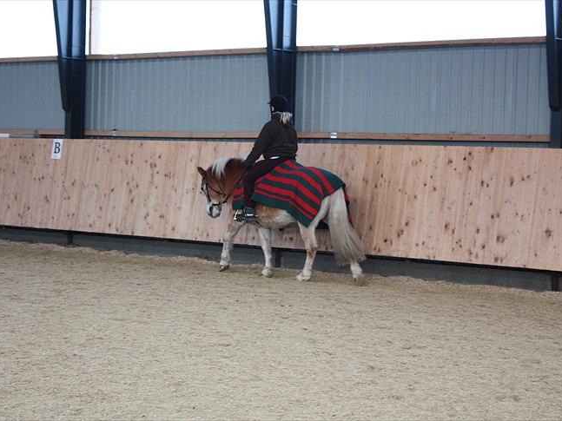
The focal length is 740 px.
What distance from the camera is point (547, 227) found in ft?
28.2

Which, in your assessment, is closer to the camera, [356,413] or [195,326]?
[356,413]

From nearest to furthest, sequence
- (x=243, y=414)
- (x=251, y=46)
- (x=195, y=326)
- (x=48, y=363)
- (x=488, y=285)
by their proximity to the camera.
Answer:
(x=243, y=414), (x=48, y=363), (x=195, y=326), (x=488, y=285), (x=251, y=46)

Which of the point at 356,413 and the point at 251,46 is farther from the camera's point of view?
the point at 251,46

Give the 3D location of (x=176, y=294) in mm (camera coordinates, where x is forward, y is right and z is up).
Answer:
(8096, -1141, -922)

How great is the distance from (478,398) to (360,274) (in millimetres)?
4333

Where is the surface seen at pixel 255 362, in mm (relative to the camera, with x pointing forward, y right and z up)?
(5471, -186, -1122)

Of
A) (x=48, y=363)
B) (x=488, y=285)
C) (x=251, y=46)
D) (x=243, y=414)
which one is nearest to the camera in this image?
(x=243, y=414)

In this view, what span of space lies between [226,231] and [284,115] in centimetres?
203

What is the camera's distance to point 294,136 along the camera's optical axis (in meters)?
9.14

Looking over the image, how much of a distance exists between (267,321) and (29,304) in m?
2.43

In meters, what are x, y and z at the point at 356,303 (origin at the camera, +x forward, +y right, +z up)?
(7.81, 0.80, -0.98)

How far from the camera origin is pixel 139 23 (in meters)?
12.9

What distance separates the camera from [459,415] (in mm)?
4463

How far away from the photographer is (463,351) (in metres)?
5.98

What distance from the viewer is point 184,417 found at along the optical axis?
431 centimetres

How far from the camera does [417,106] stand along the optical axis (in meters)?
10.8

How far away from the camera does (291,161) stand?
908 cm

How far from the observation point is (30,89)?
1394cm

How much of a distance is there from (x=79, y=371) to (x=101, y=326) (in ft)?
4.31

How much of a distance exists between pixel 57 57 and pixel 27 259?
437cm

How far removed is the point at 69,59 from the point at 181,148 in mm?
3572
